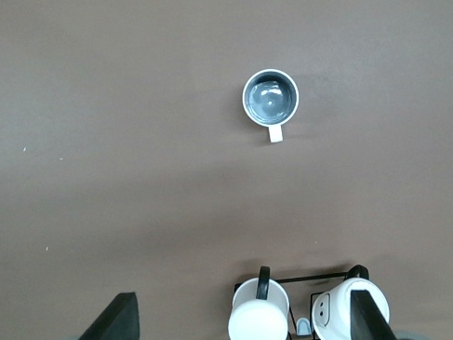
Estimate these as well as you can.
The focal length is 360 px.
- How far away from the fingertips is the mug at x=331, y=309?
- about 42.6 centimeters
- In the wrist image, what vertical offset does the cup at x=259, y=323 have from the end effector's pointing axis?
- down by 21.1 centimeters
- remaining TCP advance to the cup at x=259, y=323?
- about 33.9 centimeters
